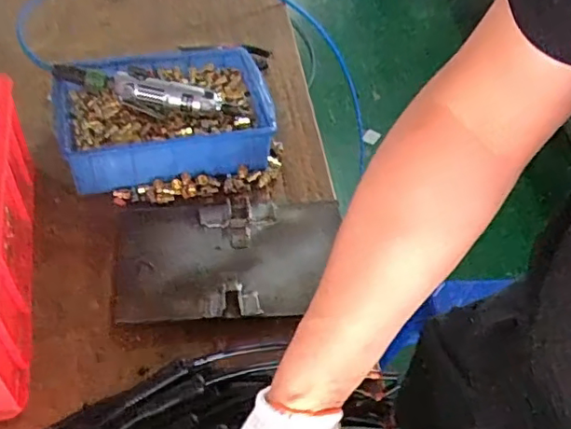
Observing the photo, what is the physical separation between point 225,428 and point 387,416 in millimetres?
183

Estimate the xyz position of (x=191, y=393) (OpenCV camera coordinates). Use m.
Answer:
(-0.095, 0.180, 0.565)

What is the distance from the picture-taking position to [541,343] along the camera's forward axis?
41.4 centimetres

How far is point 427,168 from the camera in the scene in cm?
38.9

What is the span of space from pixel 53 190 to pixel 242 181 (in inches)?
10.30

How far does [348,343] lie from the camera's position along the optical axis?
40.1 centimetres

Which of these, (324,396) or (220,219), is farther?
(220,219)

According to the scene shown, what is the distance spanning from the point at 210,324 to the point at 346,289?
0.289m

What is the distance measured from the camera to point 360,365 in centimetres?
41.3

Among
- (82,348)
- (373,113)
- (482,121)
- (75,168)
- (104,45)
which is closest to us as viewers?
(482,121)

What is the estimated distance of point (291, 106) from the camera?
0.934 metres

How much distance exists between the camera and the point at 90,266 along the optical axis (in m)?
0.710

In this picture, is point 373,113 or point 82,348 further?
point 373,113

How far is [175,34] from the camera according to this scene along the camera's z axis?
1.090 meters

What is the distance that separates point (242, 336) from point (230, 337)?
1.4 cm

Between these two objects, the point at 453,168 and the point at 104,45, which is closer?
the point at 453,168

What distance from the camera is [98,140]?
823 millimetres

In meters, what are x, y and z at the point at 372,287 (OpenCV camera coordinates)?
(0.059, 0.050, 0.395)

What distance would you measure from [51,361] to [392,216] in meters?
0.423

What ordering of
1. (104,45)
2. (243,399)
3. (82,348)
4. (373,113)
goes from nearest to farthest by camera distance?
(243,399), (82,348), (104,45), (373,113)

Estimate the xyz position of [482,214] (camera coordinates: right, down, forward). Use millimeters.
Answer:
(136, 0, 408)

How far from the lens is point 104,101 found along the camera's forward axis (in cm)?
82.6

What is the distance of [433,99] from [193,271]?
0.391 metres
